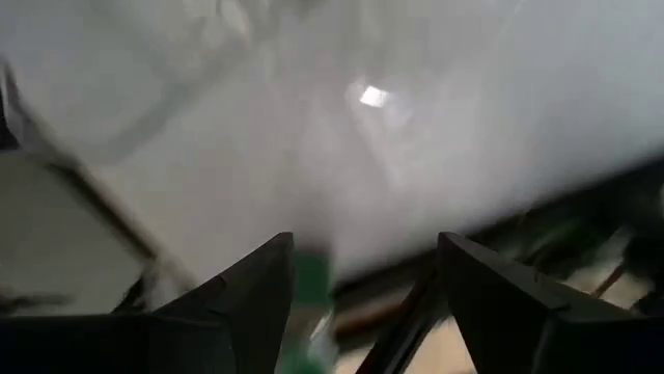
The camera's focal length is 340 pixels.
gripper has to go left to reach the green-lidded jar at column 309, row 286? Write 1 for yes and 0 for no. 1
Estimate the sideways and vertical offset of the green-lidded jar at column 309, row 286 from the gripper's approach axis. left: 32mm, down: 96mm
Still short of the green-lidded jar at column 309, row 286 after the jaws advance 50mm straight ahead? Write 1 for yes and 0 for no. 1
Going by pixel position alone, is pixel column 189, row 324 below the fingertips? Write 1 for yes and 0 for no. 1
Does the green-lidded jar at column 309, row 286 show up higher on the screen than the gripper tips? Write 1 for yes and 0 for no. 0
